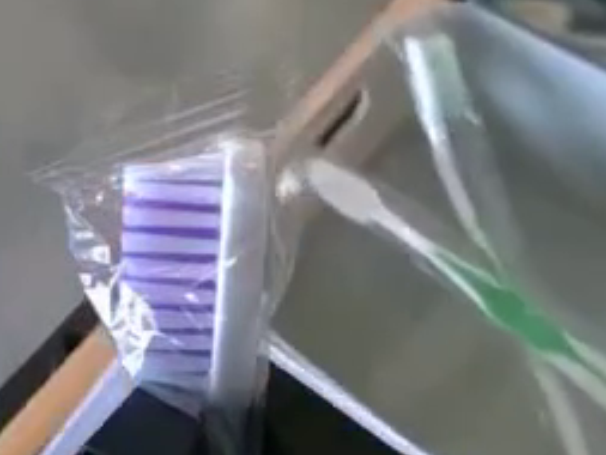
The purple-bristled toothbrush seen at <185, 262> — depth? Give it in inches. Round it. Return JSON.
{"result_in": 4}
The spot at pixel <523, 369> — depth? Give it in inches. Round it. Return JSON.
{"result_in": 13}
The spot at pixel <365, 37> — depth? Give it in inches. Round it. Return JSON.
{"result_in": 12}
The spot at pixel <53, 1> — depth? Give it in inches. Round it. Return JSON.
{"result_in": 59}
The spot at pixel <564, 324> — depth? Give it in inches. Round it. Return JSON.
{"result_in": 11}
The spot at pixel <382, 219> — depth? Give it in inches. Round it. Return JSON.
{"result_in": 11}
